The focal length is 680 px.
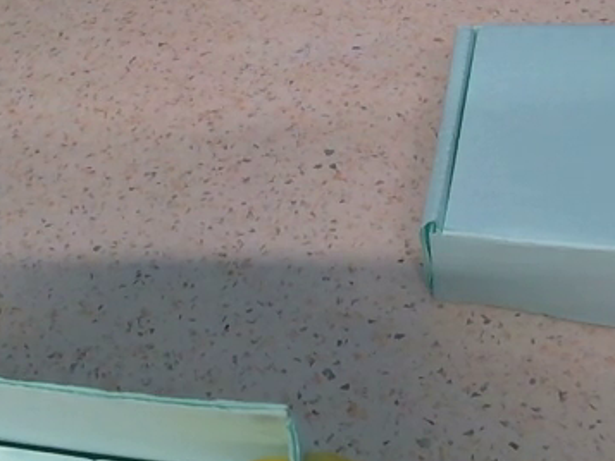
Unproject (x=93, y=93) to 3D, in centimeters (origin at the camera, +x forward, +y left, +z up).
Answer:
(35.8, 11.4, 7.3)

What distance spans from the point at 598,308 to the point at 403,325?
0.07 m

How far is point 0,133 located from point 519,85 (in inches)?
10.32

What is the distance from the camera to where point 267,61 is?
345 mm

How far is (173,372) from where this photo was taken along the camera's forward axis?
248 mm

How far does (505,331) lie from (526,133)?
6.8cm

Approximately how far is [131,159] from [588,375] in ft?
0.72

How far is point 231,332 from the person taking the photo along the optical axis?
0.25m

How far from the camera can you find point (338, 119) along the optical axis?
0.31m

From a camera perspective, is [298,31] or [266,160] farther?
[298,31]

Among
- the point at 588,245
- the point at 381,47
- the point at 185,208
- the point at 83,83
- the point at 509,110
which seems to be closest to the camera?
the point at 588,245

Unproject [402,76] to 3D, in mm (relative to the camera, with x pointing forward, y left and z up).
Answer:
(319, -44, 72)

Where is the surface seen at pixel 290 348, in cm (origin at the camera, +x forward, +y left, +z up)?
(24.5, 0.6, -4.3)

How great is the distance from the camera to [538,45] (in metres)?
0.25

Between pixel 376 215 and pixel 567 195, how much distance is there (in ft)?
0.27

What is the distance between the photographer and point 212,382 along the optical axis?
9.55 inches

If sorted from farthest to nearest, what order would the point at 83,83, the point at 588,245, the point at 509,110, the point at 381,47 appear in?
the point at 83,83, the point at 381,47, the point at 509,110, the point at 588,245

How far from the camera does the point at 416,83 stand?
1.032 feet

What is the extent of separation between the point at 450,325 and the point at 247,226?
95 millimetres

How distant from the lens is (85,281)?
28.3 centimetres

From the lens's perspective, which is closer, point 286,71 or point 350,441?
point 350,441

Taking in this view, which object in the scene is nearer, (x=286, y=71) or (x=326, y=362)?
(x=326, y=362)

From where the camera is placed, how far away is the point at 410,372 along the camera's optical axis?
9.08 inches
